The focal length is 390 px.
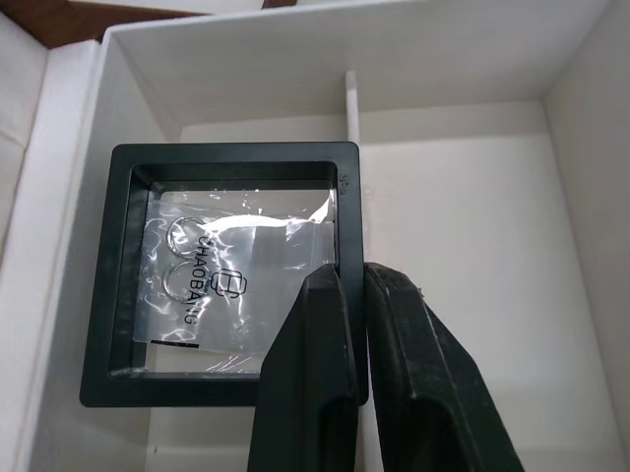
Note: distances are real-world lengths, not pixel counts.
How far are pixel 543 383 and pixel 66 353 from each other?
144mm

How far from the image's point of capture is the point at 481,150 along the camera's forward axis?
15.5 cm

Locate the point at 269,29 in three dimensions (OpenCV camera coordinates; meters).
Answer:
(-0.015, -0.068, 0.127)

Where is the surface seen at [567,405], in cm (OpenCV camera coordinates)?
(8.2, 5.6, 12.3)

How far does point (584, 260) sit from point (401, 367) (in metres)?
0.110

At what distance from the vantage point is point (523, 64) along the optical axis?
0.139 meters

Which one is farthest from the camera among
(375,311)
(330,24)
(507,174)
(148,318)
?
(507,174)

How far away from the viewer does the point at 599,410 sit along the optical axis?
12.2cm

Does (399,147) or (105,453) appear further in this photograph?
(399,147)

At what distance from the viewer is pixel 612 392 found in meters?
0.122

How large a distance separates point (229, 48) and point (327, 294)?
0.330 feet

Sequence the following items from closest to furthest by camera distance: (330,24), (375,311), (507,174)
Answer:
1. (375,311)
2. (330,24)
3. (507,174)

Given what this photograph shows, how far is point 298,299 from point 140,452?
0.094 meters

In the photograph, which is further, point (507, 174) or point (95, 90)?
point (507, 174)

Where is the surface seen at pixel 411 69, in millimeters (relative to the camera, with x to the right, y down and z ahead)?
(36, -62, 144)

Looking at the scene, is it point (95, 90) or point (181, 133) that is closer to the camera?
point (95, 90)

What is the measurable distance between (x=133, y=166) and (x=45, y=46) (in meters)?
0.066

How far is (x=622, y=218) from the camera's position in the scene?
0.114m

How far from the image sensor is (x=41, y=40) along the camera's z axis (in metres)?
0.127

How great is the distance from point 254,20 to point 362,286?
3.63 inches

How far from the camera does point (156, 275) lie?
0.104 m

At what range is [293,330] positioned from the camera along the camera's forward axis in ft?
0.237

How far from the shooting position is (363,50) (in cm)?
13.6
